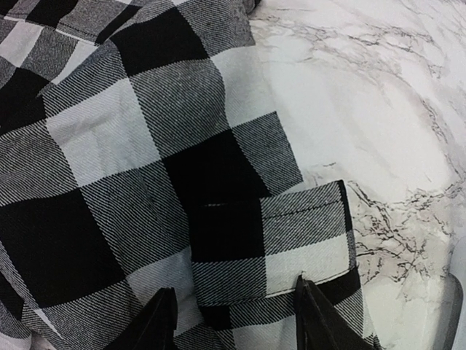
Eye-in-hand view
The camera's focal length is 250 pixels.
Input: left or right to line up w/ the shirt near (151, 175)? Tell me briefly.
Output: From what I can see, left.
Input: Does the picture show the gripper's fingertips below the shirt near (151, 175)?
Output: Yes.
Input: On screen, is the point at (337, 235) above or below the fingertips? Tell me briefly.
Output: In the photo, the point at (337, 235) is above the fingertips.
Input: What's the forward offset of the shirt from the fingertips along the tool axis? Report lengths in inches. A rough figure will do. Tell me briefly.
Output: 1 inch from the fingertips.
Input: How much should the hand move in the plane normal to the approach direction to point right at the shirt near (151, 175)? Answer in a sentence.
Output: You'd move 1.3 inches to the left and 1.7 inches up.
